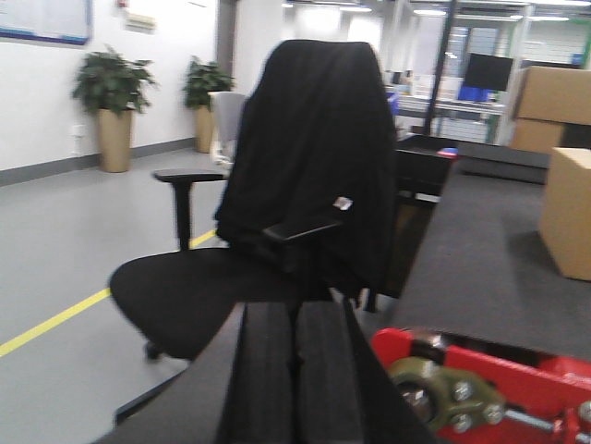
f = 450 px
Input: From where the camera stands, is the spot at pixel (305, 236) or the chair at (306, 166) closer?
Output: The spot at pixel (305, 236)
